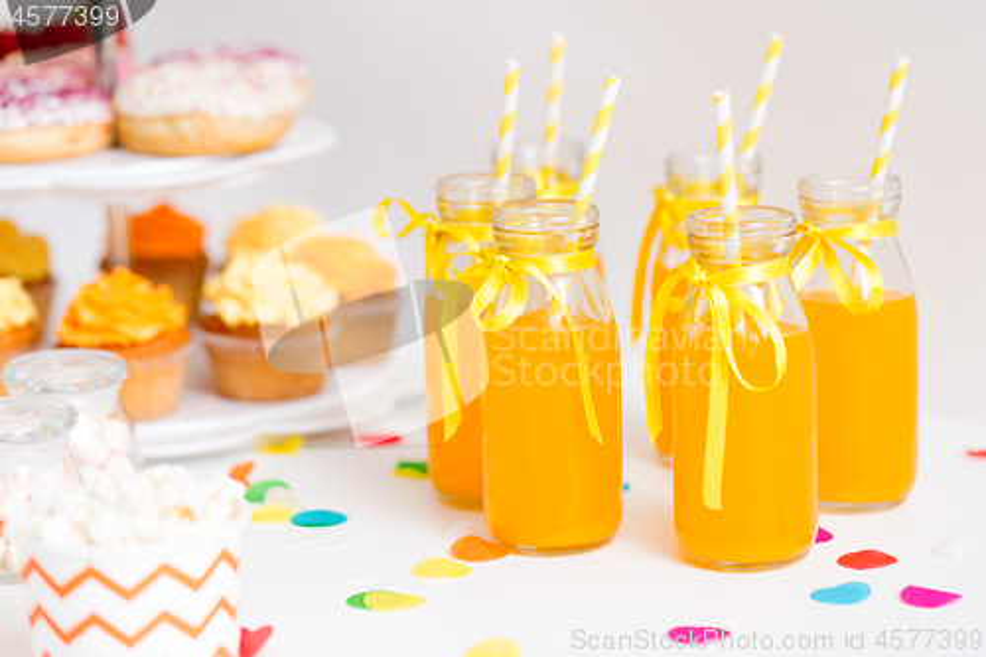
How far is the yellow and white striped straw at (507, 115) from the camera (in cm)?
88.0
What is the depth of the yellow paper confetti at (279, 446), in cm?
100.2
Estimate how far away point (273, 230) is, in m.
1.187
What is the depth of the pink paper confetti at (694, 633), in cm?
78.5
